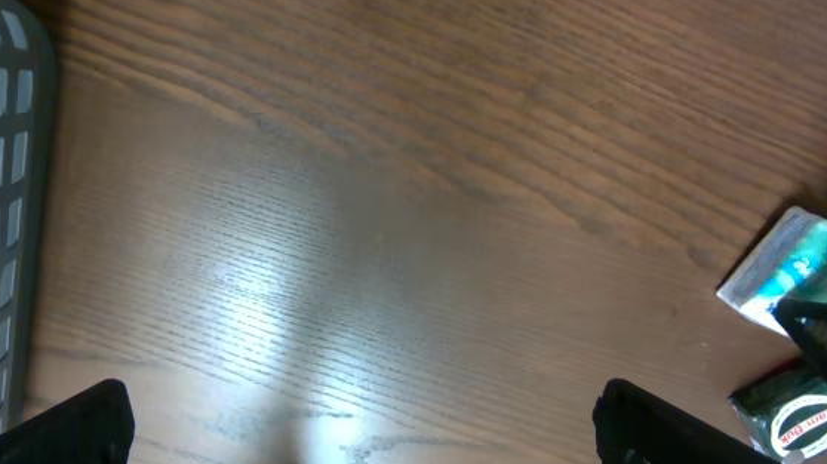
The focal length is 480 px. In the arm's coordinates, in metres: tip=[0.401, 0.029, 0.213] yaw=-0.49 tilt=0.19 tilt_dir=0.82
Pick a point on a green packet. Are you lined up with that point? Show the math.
Green packet: pixel (781, 405)
Going straight down, the gripper lands at: (339, 199)
Error right in the image ~ 0.317 m
Error up in the image ~ -0.145 m
Image right, in the arm's axes = (cos(yaw), sin(yaw)) = (cos(-0.49), sin(-0.49)) = (0.882, -0.471)
Image up, in the arm's axes = (-sin(yaw), cos(yaw)) = (0.471, 0.882)
Move = error right * image right + error up * image up = 0.317 * (0.882, -0.471) + (-0.145) * (0.471, 0.882) = (0.211, -0.277) m
Target = tip + move = (0.401, 0.029) + (0.211, -0.277) = (0.612, -0.248) m
Distance to move = sqrt(0.211**2 + (-0.277)**2) = 0.348 m
Lined up (within 0.02 m)? 0.348 >= 0.02, so no
